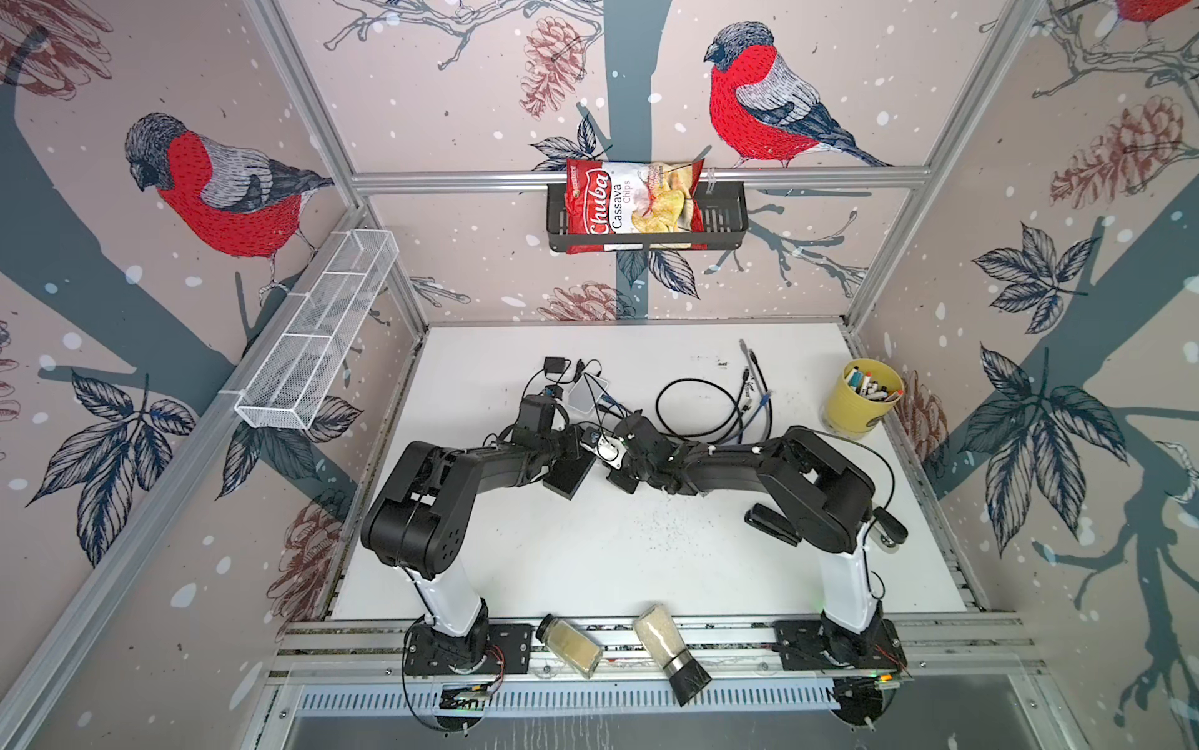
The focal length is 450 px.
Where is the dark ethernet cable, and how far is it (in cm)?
(752, 352), 117.6 cm
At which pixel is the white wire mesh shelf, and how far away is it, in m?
(309, 349), 0.771 m
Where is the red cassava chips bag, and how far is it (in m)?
(612, 206), 0.913 m
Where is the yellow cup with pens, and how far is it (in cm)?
(865, 390), 93.9 cm
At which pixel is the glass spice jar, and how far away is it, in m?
(579, 651), 0.708 m
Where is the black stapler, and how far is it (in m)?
(767, 520), 0.856 m
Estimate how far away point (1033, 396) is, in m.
0.74
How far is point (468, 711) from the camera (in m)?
0.71
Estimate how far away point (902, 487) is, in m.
0.95
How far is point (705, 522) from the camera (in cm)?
88.6
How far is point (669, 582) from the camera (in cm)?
83.2
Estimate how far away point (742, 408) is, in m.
1.05
